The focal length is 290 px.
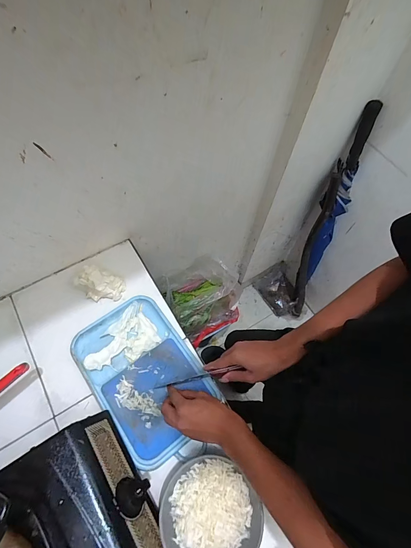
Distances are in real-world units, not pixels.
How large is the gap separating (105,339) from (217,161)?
0.485 metres

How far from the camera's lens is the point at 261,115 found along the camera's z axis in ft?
2.091

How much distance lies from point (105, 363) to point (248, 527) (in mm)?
374

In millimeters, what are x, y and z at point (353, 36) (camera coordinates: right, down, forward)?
(278, -447, 546)

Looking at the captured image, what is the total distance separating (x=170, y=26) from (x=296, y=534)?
67.0cm

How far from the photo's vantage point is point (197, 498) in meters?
0.477

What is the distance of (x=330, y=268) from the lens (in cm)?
124.0

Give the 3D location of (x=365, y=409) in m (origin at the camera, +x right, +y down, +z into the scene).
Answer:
(0.215, 0.183, 0.391)

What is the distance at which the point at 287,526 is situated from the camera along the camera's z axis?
1.185ft

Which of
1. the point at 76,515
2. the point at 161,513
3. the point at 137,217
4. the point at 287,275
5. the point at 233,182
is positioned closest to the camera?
the point at 76,515

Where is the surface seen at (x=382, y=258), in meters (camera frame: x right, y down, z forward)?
(0.711, -0.063, 1.170)

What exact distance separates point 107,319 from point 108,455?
0.261 m

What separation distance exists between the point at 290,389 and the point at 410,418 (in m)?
0.157

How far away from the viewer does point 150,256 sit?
848 mm

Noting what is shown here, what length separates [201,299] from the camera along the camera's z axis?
98.0cm

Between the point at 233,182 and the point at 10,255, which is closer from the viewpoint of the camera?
the point at 10,255

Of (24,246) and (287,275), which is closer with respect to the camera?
(24,246)

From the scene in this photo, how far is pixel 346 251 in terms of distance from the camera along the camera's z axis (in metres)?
1.159

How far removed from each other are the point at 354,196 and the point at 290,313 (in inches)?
27.24

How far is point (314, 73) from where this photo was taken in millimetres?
587

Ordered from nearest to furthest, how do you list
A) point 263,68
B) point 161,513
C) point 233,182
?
point 161,513 < point 263,68 < point 233,182

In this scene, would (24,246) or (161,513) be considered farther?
(24,246)

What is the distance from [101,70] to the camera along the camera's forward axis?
1.295 ft
